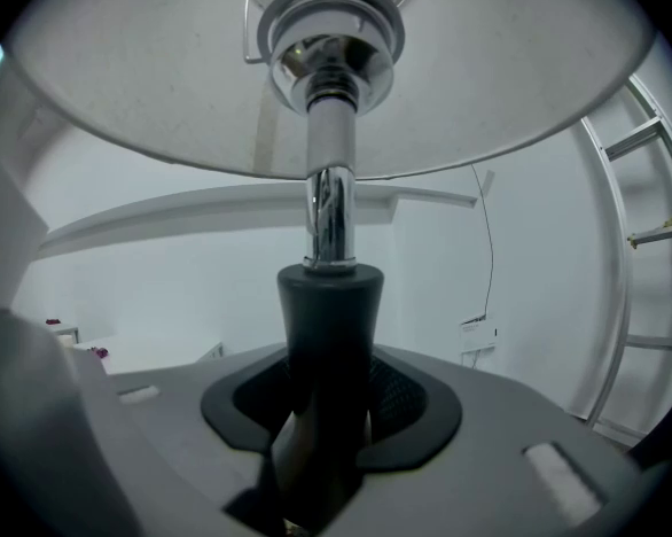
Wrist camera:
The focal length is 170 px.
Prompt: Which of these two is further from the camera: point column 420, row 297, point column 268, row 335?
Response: Point column 420, row 297.

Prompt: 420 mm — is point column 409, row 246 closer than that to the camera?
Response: no

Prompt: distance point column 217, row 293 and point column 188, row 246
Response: Around 283 mm.

